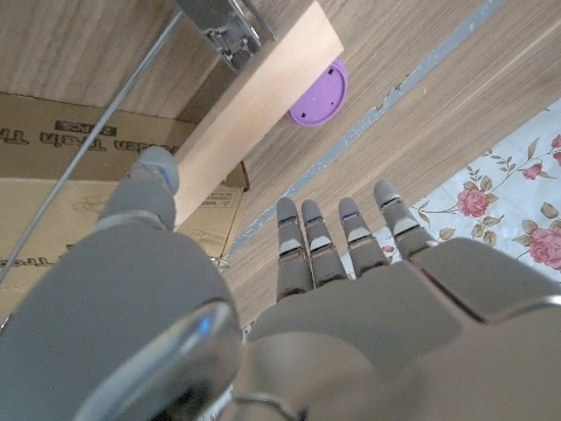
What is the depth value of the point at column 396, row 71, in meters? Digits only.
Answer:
0.25
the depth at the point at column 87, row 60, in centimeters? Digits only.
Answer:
18
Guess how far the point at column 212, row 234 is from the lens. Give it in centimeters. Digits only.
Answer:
23
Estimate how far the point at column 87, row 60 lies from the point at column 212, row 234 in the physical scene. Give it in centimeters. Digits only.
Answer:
14
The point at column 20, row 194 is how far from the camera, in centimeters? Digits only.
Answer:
15
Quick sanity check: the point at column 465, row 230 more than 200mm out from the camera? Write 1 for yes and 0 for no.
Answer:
1
